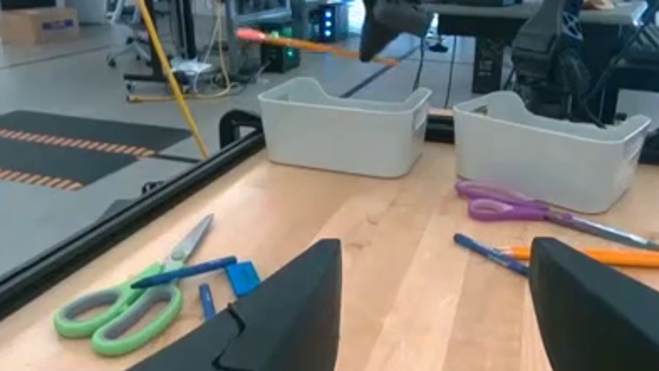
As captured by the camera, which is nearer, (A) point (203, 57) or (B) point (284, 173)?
(B) point (284, 173)

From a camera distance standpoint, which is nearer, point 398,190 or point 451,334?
point 451,334

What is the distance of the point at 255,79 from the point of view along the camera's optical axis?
475.4 cm

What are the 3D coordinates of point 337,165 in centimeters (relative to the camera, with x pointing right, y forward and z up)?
(1.2, 65.0, 2.4)

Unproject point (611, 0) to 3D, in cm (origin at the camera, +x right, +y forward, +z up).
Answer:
(61.2, 110.4, 40.1)

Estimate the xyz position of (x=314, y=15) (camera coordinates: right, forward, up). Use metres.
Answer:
(-0.128, 5.120, 1.597)

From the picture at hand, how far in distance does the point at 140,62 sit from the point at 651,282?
204.82 inches

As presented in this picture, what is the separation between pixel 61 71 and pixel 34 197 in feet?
9.665

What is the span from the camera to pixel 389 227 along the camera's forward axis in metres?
0.518

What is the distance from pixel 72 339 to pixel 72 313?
1.04 inches

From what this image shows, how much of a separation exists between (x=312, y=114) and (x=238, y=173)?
0.110 metres

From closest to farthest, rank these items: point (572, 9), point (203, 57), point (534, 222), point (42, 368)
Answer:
1. point (42, 368)
2. point (534, 222)
3. point (572, 9)
4. point (203, 57)

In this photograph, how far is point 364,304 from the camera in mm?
404

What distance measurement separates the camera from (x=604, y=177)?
0.518m

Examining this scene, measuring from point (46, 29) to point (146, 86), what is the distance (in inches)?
87.99

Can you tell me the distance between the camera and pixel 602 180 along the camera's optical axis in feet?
1.706

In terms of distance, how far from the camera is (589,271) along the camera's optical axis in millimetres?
84

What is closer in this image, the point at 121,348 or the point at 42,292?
the point at 121,348

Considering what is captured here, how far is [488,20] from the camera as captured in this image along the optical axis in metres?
1.106

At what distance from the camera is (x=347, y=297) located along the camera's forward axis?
1.360ft

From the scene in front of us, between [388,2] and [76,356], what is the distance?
0.400m

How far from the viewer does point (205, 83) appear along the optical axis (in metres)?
4.513

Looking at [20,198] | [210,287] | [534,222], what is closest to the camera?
[210,287]
